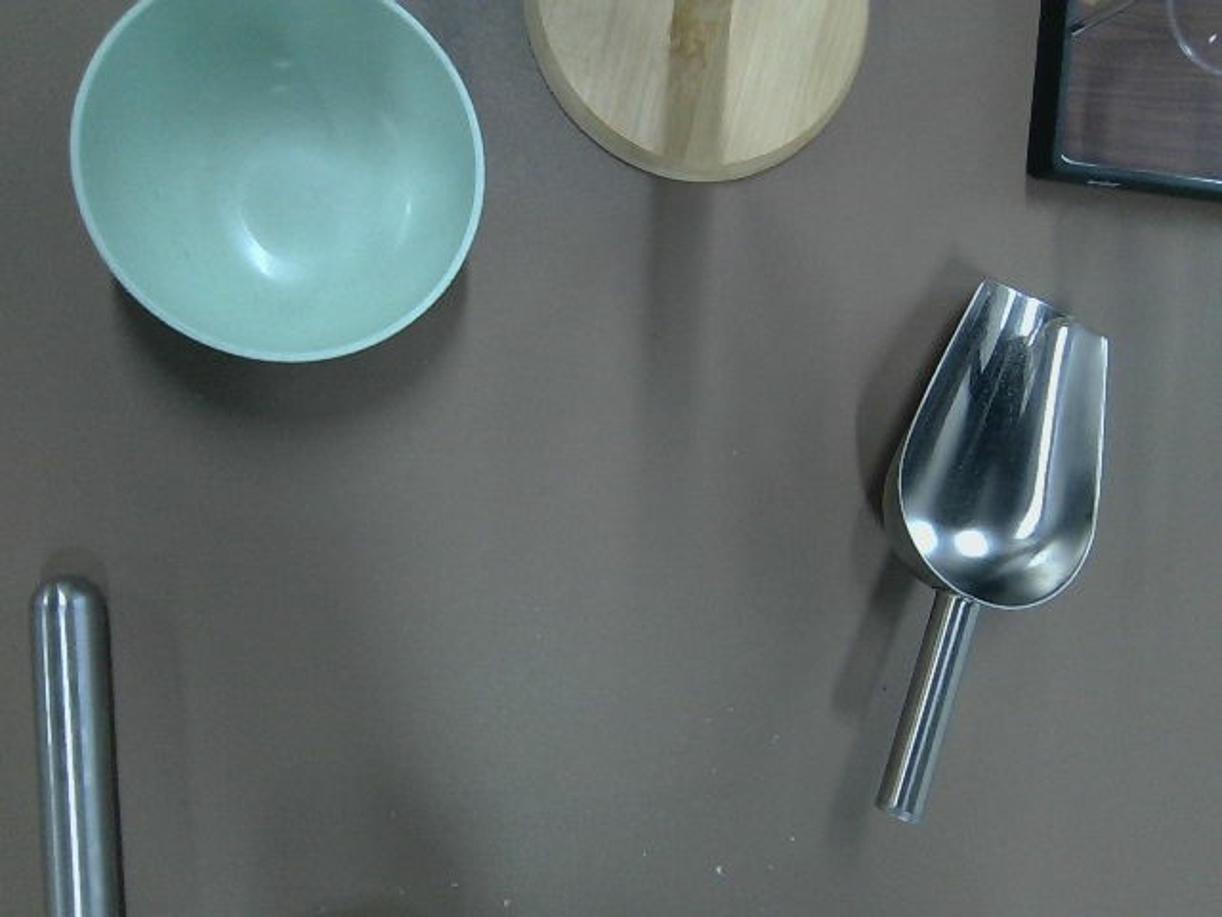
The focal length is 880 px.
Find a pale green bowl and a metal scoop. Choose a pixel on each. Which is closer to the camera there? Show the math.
Pale green bowl: pixel (277, 153), depth ≈ 34.6 cm
Metal scoop: pixel (990, 501), depth ≈ 39.2 cm
Comparison: 34.6 < 39.2
Closer to the camera: pale green bowl
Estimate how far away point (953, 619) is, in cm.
36.9
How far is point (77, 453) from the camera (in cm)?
34.6
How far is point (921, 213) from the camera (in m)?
0.40
